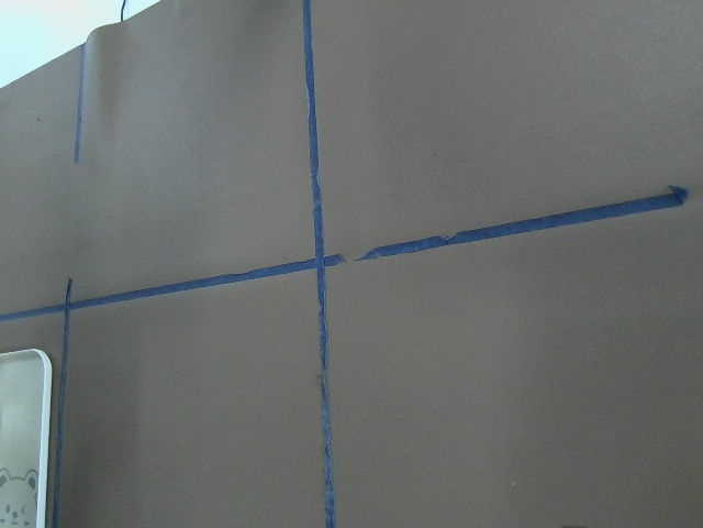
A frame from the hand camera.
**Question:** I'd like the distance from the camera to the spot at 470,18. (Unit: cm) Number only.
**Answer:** 46.5

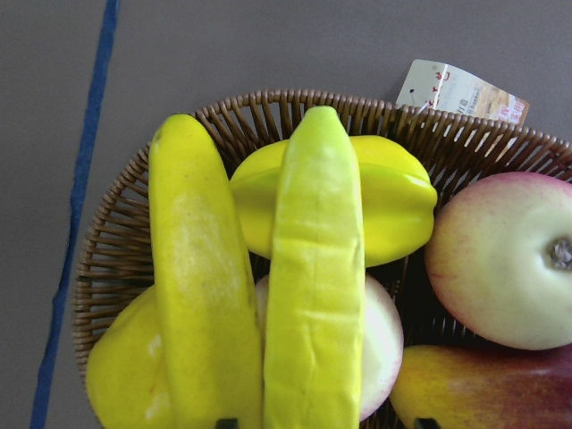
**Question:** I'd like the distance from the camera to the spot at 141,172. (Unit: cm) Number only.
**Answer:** 21.9

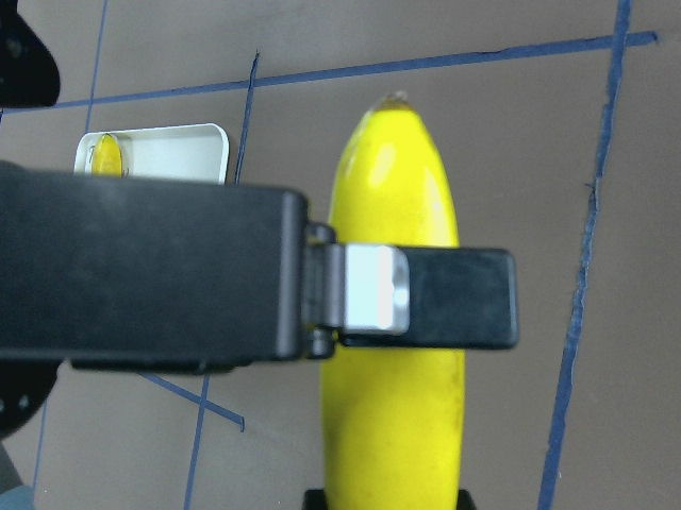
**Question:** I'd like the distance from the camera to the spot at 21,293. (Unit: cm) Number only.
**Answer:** 7.2

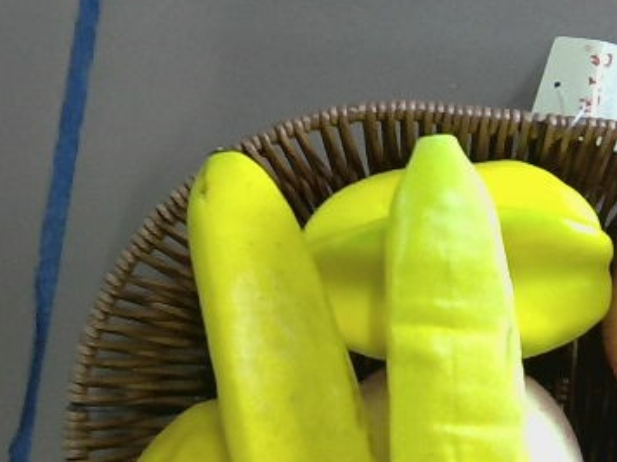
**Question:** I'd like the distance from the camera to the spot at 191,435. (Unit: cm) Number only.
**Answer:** 25.0

